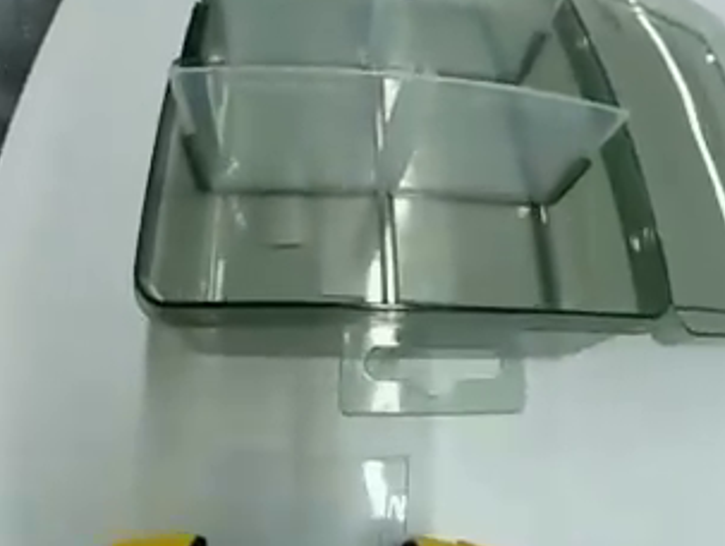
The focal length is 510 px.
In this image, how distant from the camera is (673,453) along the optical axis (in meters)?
0.137

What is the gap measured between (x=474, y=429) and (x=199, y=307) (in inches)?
3.34

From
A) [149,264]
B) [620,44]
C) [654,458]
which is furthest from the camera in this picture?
[620,44]

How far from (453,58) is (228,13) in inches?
3.20

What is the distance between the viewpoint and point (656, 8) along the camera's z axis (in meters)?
0.182

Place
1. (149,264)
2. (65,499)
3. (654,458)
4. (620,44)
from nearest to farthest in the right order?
(149,264), (65,499), (654,458), (620,44)

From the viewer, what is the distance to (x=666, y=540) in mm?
126

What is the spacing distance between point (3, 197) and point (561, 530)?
0.209 m

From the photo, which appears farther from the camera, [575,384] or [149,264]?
[575,384]

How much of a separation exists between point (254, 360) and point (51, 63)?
0.492ft

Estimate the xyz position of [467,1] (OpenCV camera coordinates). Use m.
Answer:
(0.036, -0.088, 0.145)

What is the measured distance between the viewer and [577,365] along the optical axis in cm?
14.4

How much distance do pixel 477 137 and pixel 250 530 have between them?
11.9 centimetres

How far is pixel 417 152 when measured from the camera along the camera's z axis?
0.138 meters

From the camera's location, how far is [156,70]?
0.166 meters

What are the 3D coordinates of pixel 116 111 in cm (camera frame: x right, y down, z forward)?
(-8.5, -5.9, 15.8)

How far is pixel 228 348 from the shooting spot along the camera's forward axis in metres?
0.132

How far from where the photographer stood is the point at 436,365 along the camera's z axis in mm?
93

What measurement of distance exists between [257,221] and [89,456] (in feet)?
0.272

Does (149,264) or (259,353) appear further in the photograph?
(259,353)

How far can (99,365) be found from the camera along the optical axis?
4.97 inches

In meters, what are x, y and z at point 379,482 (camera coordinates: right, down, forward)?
(0.005, 0.055, 0.125)

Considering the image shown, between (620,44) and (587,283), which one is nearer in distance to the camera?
(587,283)
